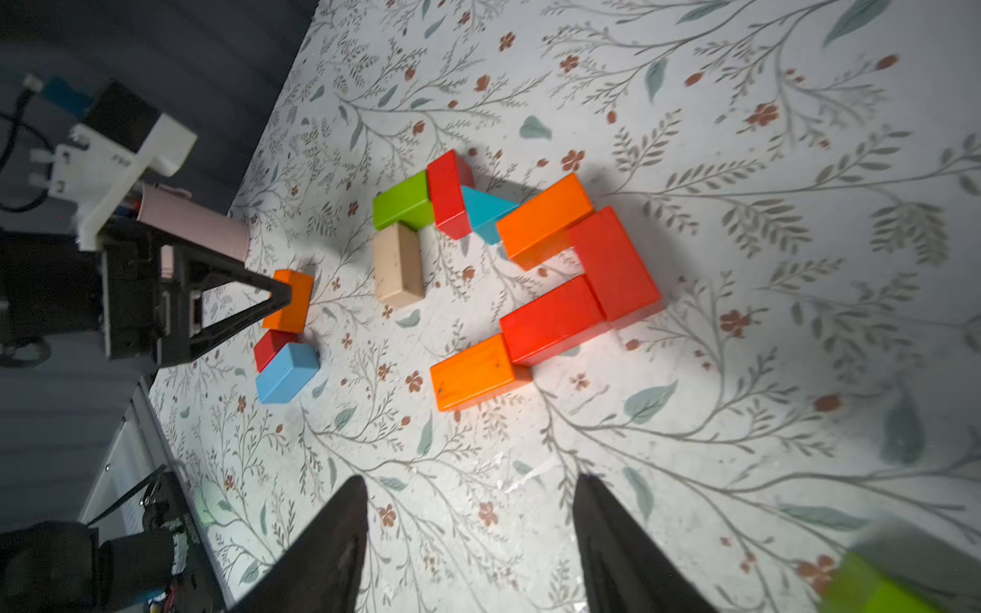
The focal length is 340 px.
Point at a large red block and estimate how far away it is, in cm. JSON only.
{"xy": [560, 320], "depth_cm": 20.1}
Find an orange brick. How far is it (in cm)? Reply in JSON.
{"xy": [475, 375], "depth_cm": 22.1}
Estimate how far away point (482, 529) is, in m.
0.226
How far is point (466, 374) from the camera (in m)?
0.225
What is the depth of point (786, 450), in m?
0.162
